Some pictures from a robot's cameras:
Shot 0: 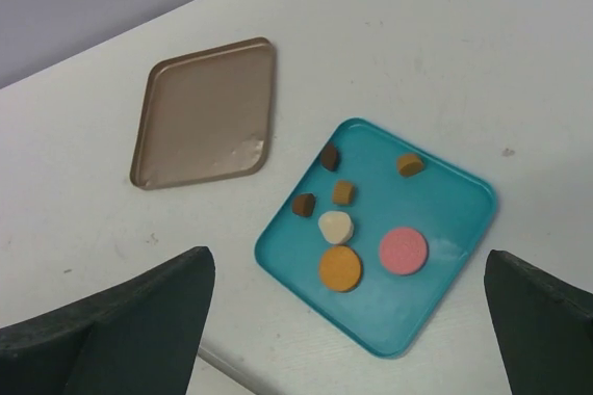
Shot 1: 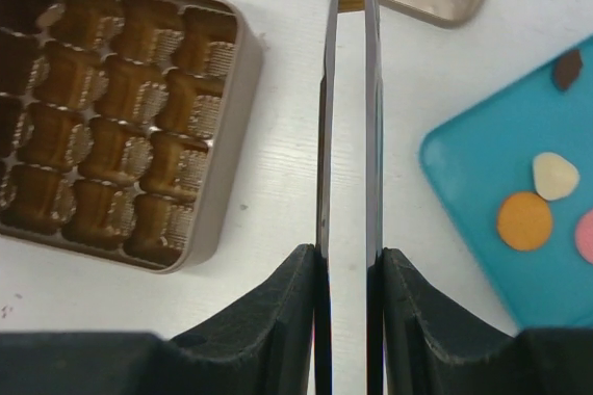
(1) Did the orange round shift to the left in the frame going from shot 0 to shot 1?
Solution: no
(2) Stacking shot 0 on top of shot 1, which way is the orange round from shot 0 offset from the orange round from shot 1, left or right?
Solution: left
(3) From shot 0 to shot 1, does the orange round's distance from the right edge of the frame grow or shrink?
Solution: shrink
